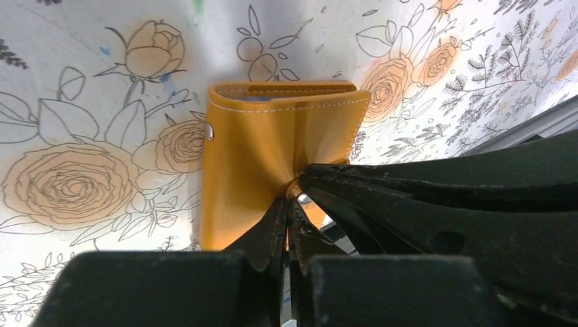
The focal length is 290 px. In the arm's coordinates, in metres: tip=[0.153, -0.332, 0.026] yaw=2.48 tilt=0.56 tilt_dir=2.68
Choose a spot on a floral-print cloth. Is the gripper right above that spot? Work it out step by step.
Floral-print cloth: pixel (464, 64)
Spot straight below the gripper: (270, 182)
Offset right in the image ~ 0.141 m
Offset up in the image ~ 0.036 m
Image right, in the arm's axes = (cos(yaw), sin(yaw)) = (cos(2.48), sin(2.48)) = (-0.789, 0.614)
Image up, in the arm's axes = (-sin(yaw), cos(yaw)) = (-0.614, -0.789)
Move = offset right * image right + offset up * image up = 0.141 * (-0.789, 0.614) + 0.036 * (-0.614, -0.789) = (-0.133, 0.058) m
Goal = tip + move = (0.153, -0.332) + (-0.133, 0.058) = (0.020, -0.274) m
Length of the move = sqrt((-0.133)**2 + 0.058**2) = 0.145 m
Lined up (within 0.02 m)? 0.145 >= 0.02, so no
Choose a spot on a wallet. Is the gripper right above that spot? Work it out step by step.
Wallet: pixel (281, 125)
Spot straight below the gripper: (270, 182)
Offset right in the image ~ -0.002 m
Offset up in the image ~ 0.049 m
Image right, in the arm's axes = (cos(yaw), sin(yaw)) = (cos(2.48), sin(2.48)) = (-0.789, 0.614)
Image up, in the arm's axes = (-sin(yaw), cos(yaw)) = (-0.614, -0.789)
Move = offset right * image right + offset up * image up = -0.002 * (-0.789, 0.614) + 0.049 * (-0.614, -0.789) = (-0.029, -0.040) m
Goal = tip + move = (0.153, -0.332) + (-0.029, -0.040) = (0.124, -0.372) m
Length of the move = sqrt((-0.029)**2 + (-0.040)**2) = 0.049 m
Lined up (within 0.02 m)? 0.049 >= 0.02, so no
